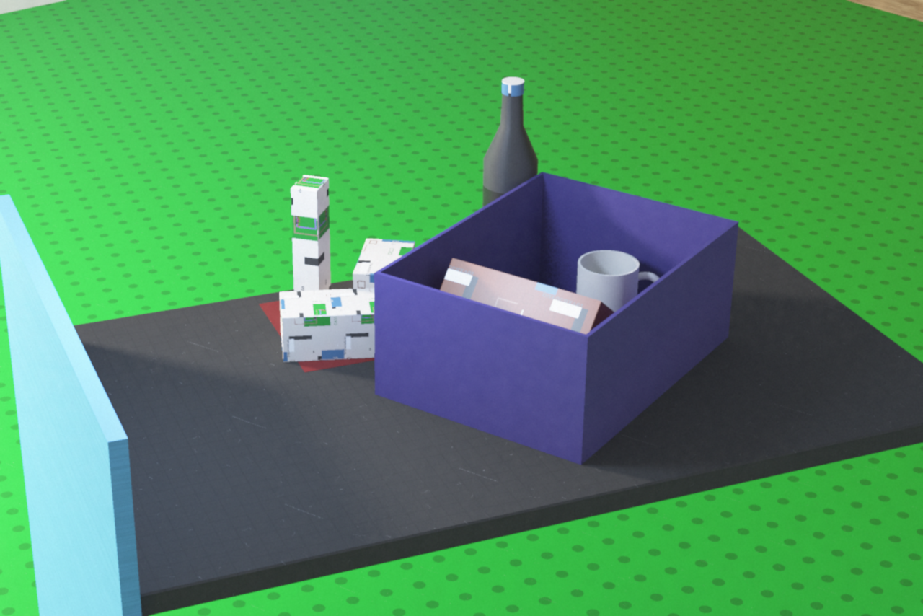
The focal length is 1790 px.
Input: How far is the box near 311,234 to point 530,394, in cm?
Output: 42
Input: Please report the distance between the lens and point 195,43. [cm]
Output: 558
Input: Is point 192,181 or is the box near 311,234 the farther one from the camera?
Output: point 192,181
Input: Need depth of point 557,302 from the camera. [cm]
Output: 219
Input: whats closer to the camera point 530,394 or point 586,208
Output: point 530,394
